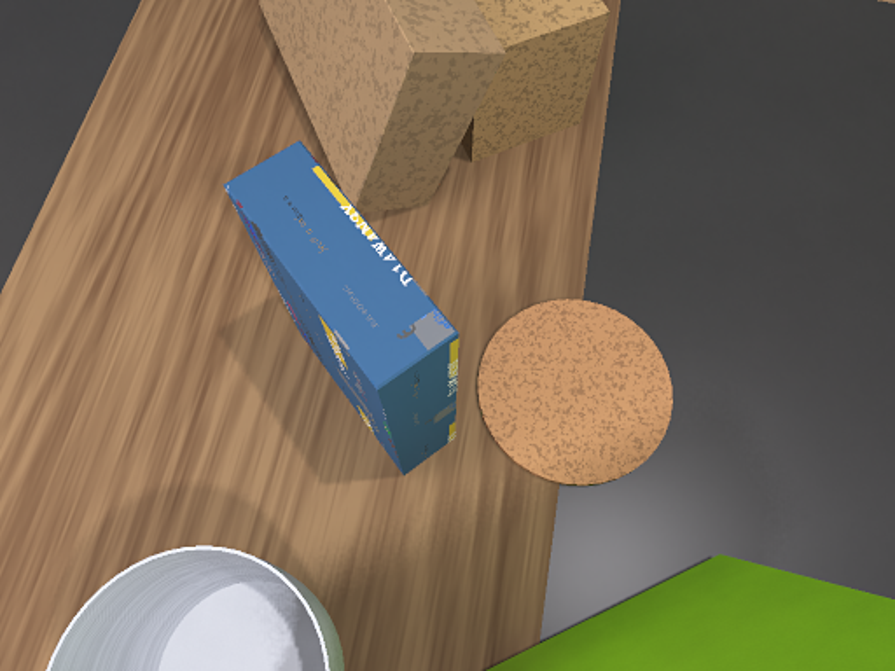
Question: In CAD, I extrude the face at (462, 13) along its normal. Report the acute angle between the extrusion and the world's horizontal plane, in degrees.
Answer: 68 deg

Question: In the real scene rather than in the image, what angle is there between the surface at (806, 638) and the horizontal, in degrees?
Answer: 78 deg

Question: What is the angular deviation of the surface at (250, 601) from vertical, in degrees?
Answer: 90 deg

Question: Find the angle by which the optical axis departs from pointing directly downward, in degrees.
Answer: 22 deg

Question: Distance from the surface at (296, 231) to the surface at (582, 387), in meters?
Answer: 0.169 m

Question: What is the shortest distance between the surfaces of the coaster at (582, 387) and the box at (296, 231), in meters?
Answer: 0.016 m

